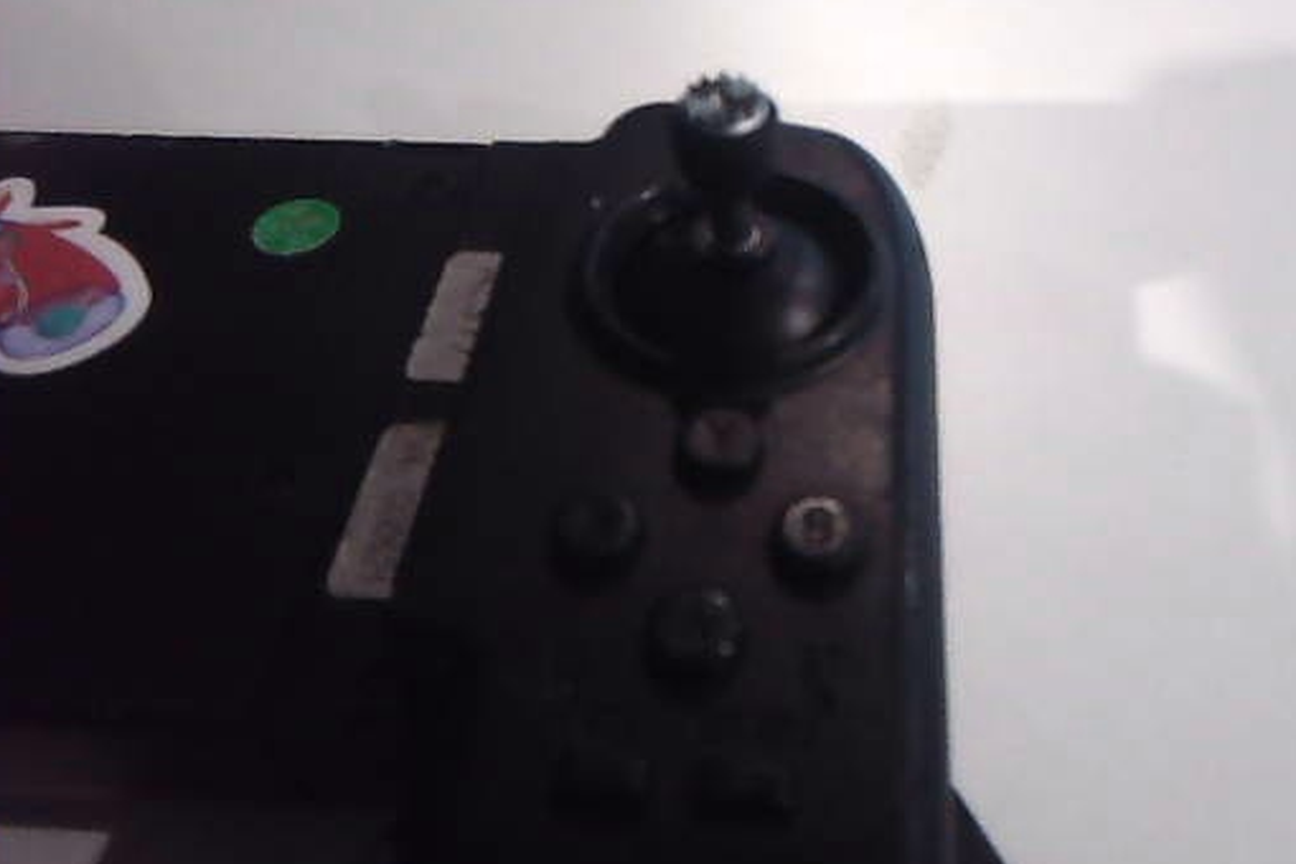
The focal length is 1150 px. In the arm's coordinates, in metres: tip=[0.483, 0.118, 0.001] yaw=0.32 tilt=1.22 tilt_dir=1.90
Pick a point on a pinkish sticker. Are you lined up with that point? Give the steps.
Pinkish sticker: pixel (57, 290)
Where the gripper would land if lowered vertically: (689, 799)
Error right in the image ≈ -0.077 m
Error up in the image ≈ 0.056 m
Image right, in the arm's axes = (cos(yaw), sin(yaw)) = (cos(0.32), sin(0.32)) = (0.949, 0.315)
Image up, in the arm's axes = (-sin(yaw), cos(yaw)) = (-0.315, 0.949)
Move = error right × image right + error up × image up = -0.077 × (0.949, 0.315) + 0.056 × (-0.315, 0.949) = (-0.091, 0.029) m
Target = tip + move = (0.483, 0.118) + (-0.091, 0.029) = (0.392, 0.147) m
Length of the move = √((-0.091)² + 0.029²) = 0.096 m
Lined up (within 0.02 m)? 0.096 ≥ 0.02, so no
